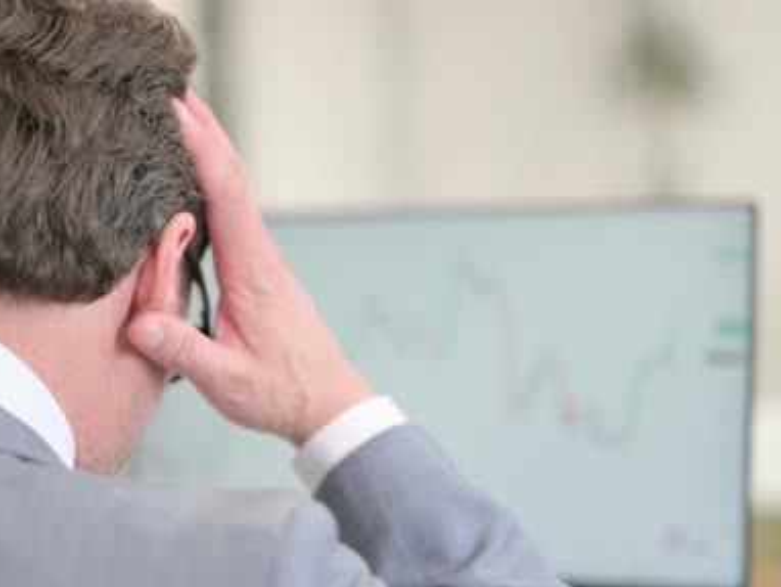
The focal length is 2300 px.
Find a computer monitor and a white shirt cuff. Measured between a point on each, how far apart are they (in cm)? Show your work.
Computer monitor: pixel (542, 377), depth ~ 170.5 cm
White shirt cuff: pixel (344, 438), depth ~ 138.4 cm
Gap across the image ~ 16.0 cm
Depth gap = 170.5 - 138.4 = 32.1 cm
Distance = sqrt(gap across the image**2 + depth gap**2) = sqrt(16.0**2 + 32.1**2) = 35.9 cm
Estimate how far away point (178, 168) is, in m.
1.290
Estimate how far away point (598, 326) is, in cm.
169.3
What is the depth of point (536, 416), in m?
1.710
